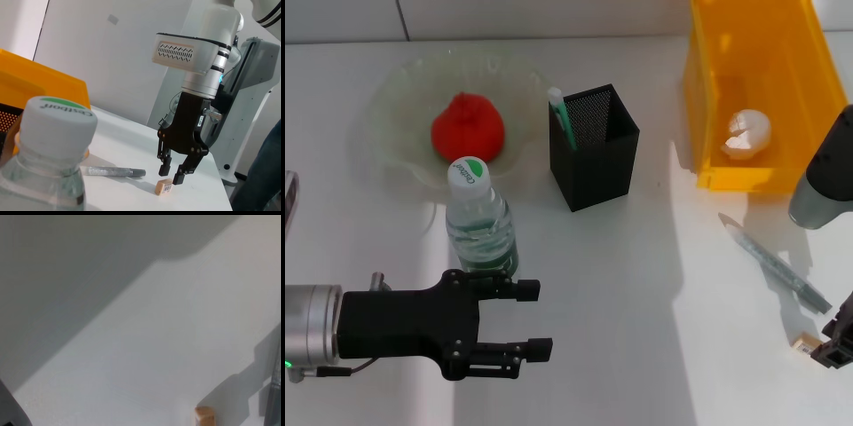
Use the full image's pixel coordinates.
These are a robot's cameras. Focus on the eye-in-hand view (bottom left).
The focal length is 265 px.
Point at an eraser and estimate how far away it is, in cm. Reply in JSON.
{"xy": [205, 416], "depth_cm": 19.9}
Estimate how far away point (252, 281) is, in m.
0.208
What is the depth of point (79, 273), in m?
0.222
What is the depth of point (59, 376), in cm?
22.0
